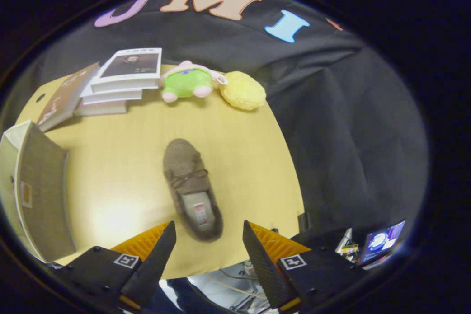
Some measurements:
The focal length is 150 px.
### Is the brown fuzzy shoe's width under 10 cm?
yes

### Please give distance of the brown fuzzy shoe at (192,187) from the yellow wooden table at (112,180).
18.3 cm

### So which is further, the yellow plush cushion or the yellow wooden table?
the yellow plush cushion

### How far away does the brown fuzzy shoe sit from the point where this was shot?
24.4 cm

